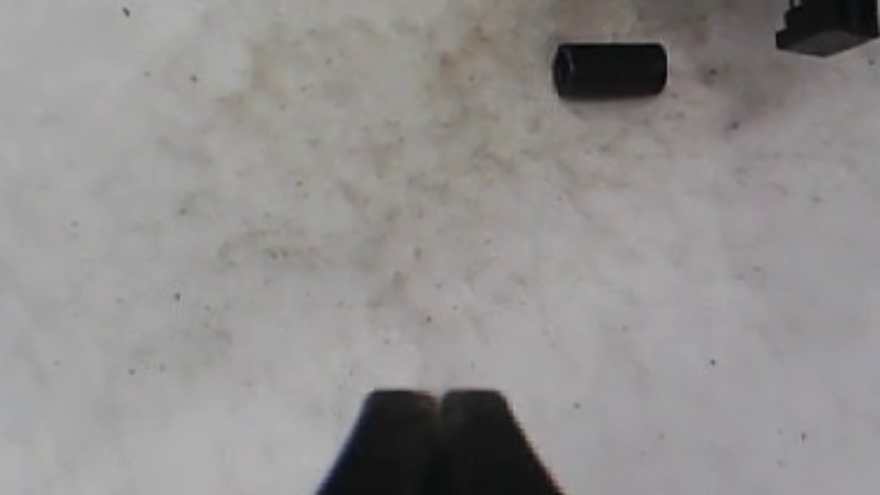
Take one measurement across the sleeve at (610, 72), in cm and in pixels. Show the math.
Physical size ≈ 3.7 cm
Endpoints: (552, 72), (665, 72)
Apparent size = 665 - 552 = 113 px
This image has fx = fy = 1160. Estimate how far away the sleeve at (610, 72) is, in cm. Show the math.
Depth = focal length × physical size / apparent size = 1160 × 3.7 / 113 = 38.0 cm
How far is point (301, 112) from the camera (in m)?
0.365
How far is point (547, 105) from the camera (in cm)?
38.3
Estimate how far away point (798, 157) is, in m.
0.390
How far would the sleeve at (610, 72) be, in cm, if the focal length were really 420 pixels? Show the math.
Depth = focal length × physical size / apparent size = 420 × 3.7 / 113 = 13.8 cm
